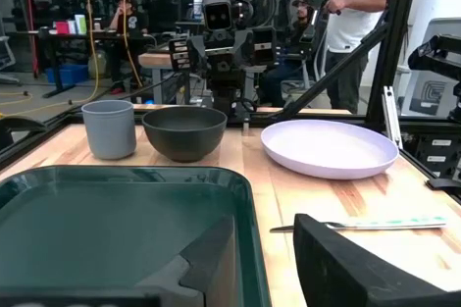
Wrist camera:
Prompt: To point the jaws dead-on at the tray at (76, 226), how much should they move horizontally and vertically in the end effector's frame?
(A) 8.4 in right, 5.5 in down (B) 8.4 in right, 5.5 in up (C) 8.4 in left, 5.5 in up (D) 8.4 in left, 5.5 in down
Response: D

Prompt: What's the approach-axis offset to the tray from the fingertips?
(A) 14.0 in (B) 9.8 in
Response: B

